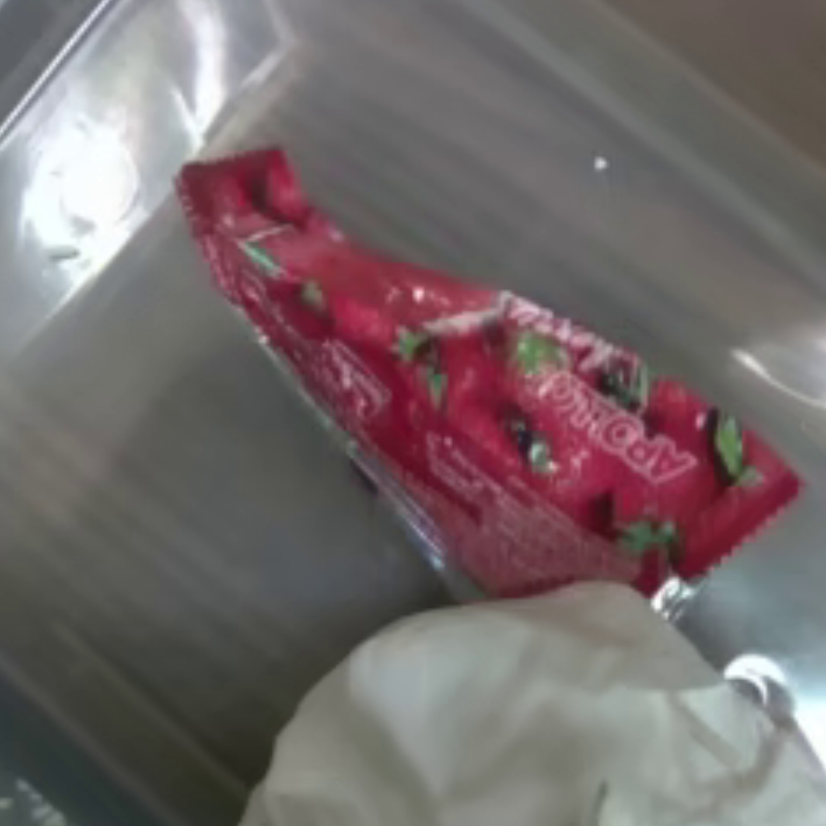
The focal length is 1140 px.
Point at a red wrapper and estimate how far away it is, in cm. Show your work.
Position in the image: (558, 463)
Opposite edges: (200, 251), (712, 566)
Span in pixels = √((712 − 200)² + (566 − 251)²) = 601 px
Physical span ≈ 11.6 cm
Distance = focal length × physical span ÷ span in pixels = 1140 × 11.6 ÷ 601 = 22.0 cm
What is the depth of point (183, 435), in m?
0.253
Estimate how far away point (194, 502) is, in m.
0.252
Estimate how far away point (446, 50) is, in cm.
25.2
